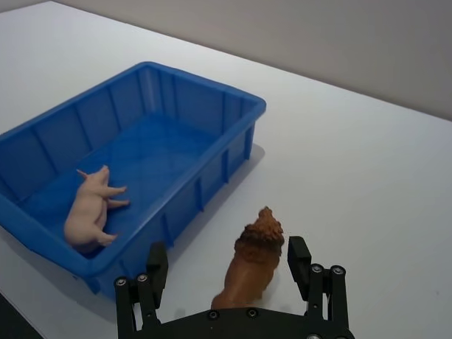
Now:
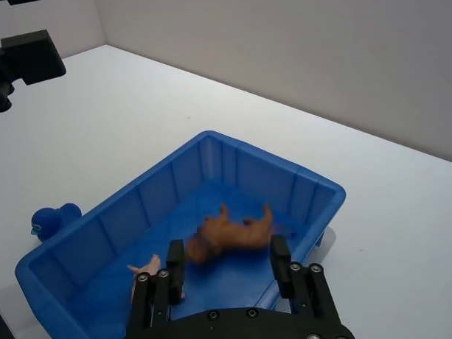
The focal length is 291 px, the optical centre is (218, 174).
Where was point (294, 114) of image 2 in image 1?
[237, 61]
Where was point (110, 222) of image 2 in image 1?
[48, 137]
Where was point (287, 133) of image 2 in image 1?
[229, 76]
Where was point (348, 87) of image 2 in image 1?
[283, 30]
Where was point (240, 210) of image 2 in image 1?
[179, 135]
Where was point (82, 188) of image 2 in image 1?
hidden
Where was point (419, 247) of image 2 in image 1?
[335, 157]
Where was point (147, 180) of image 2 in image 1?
[84, 100]
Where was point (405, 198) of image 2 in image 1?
[329, 123]
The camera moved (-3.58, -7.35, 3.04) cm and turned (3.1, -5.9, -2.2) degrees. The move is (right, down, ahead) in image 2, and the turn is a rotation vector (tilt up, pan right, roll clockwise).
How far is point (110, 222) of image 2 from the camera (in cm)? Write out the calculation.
Match in image 1: (48, 137)
Lens distortion: small
Corrected for the turn = (48, 137) rotated by (-3.1, 5.9, 2.2) degrees = (88, 149)
Shift in y = 149 - 222 = -73 px
Pixels from centre = 149 - 174 = -25 px
Depth = (focal length * move down - pixels from centre * move ahead) / shift = (291 * (-7.35) - (-25) * 3.04) / (-73) = (-2138.85 - (-76)) / (-73) = -2062.85 / (-73) = 28.3 cm
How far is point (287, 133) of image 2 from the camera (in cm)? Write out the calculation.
Match in image 1: (229, 76)
Lens distortion: small
Corrected for the turn = (229, 76) rotated by (-3.1, 5.9, 2.2) degrees = (262, 93)
Shift in y = 93 - 133 = -40 px
Pixels from centre = 93 - 174 = -81 px
Depth = (focal length * move down - pixels from centre * move ahead) / shift = (291 * (-7.35) - (-81) * 3.04) / (-40) = (-2138.85 - (-246.24)) / (-40) = -1892.61 / (-40) = 47.3 cm
